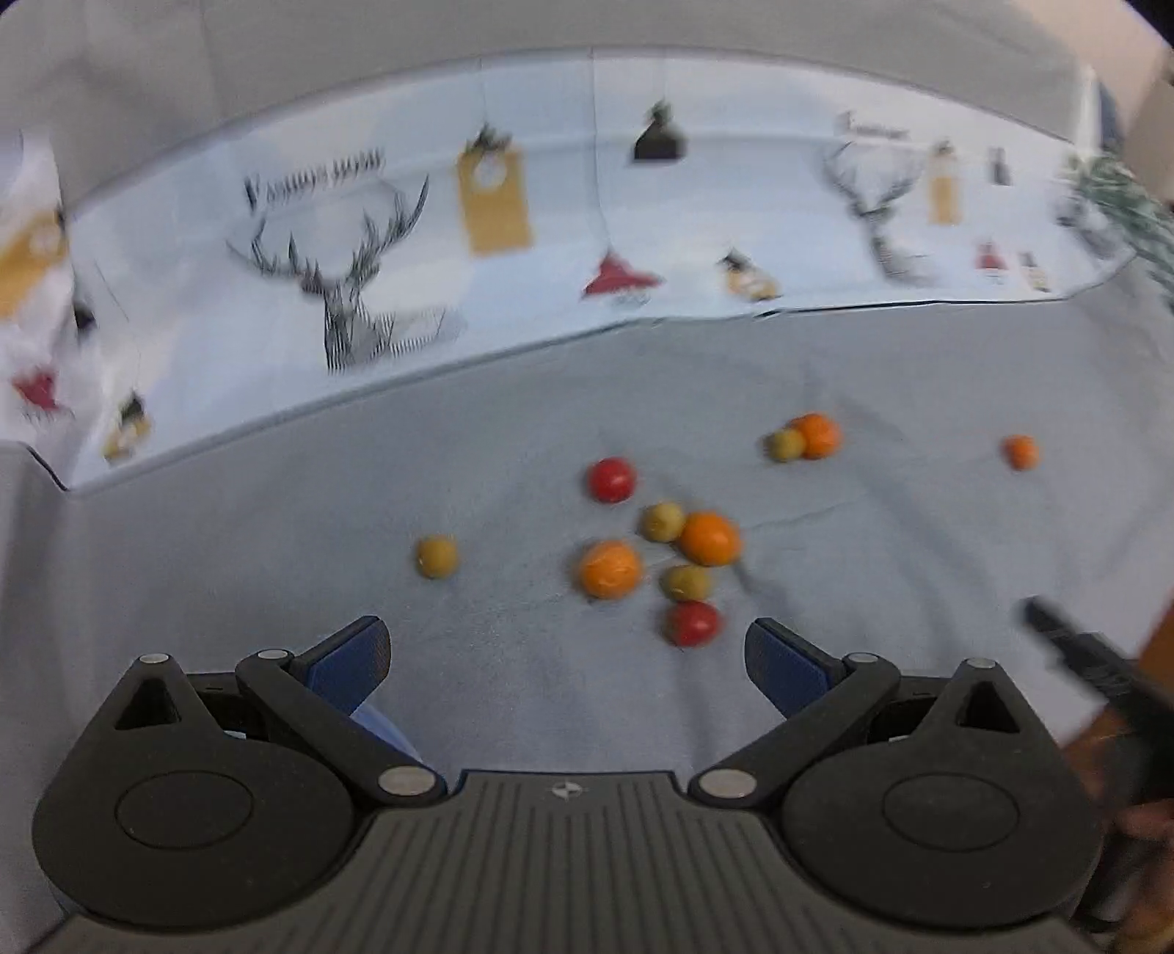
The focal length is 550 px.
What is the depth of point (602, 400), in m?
0.42
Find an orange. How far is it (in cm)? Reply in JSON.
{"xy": [711, 541], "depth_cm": 35.2}
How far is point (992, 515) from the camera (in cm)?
40.3
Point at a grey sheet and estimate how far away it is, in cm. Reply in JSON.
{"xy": [907, 544], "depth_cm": 38.2}
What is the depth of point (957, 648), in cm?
34.2
